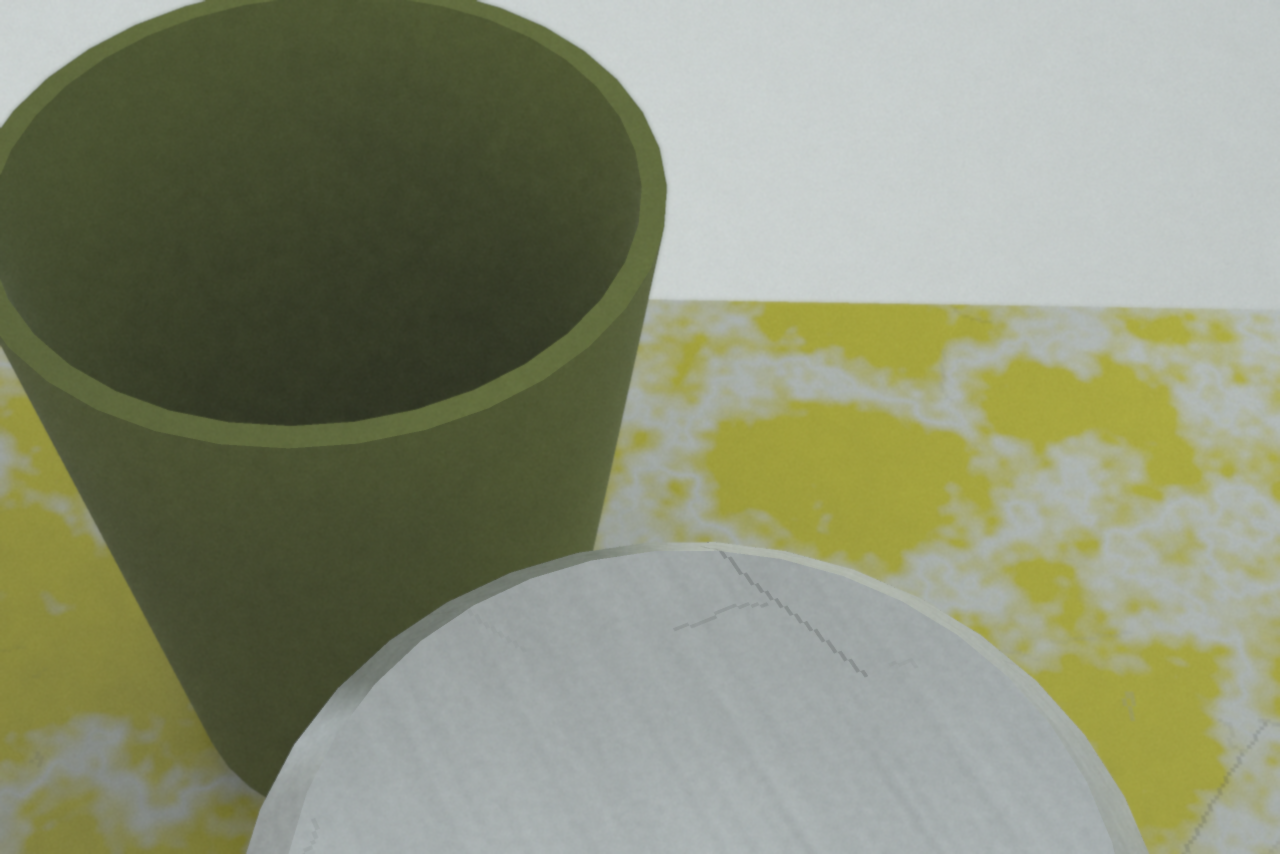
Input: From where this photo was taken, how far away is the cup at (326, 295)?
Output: Roughly 27cm
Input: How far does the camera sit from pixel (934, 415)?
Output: Roughly 33cm
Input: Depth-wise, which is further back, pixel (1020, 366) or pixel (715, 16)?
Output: Pixel (715, 16)
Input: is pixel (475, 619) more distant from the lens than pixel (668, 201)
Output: No
